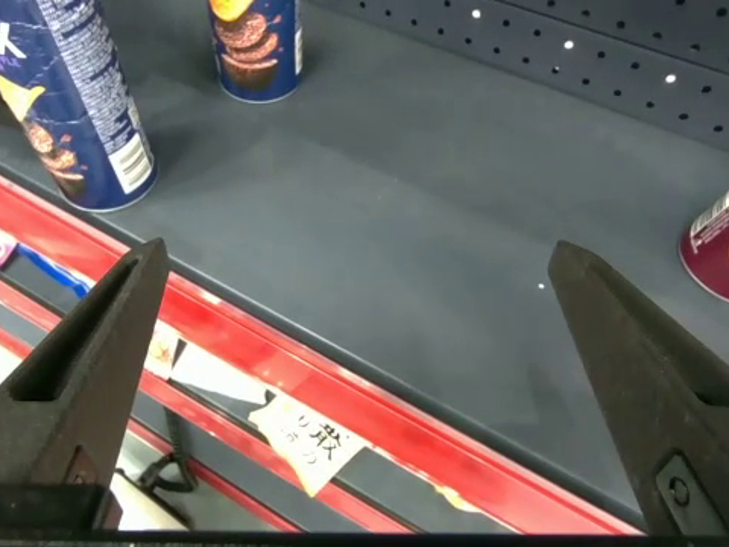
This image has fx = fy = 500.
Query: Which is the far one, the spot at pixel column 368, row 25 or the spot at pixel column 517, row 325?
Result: The spot at pixel column 368, row 25
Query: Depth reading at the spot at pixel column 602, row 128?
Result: 0.406 m
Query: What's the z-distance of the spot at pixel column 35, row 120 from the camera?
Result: 0.240 m
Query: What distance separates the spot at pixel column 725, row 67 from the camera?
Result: 0.363 m
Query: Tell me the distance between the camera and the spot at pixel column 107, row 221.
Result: 0.308 m
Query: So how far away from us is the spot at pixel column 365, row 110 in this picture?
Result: 0.389 m
